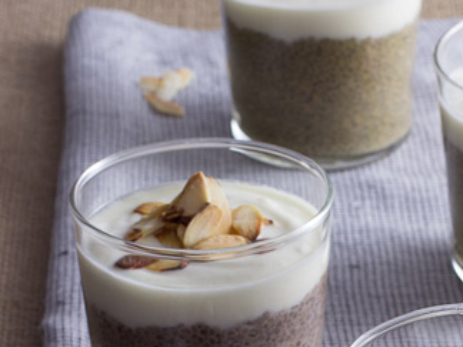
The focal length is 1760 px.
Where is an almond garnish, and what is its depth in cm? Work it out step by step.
Pixel: (192, 224)
Opposite edges: (115, 263), (256, 207)
Apparent size = √((256 − 115)² + (263 − 207)²) = 152 px
Physical size ≈ 4.8 cm
Distance = focal length × physical size ÷ apparent size = 1760 × 4.8 ÷ 152 = 55.6 cm
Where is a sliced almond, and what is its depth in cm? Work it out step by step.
Pixel: (222, 242)
Opposite edges: (195, 246), (247, 239)
Apparent size = √((247 − 195)² + (246 − 239)²) = 52 px
Physical size ≈ 1.7 cm
Distance = focal length × physical size ÷ apparent size = 1760 × 1.7 ÷ 52 = 57.5 cm
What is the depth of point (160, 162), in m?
0.603
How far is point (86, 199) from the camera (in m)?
0.578
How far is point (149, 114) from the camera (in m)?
0.791
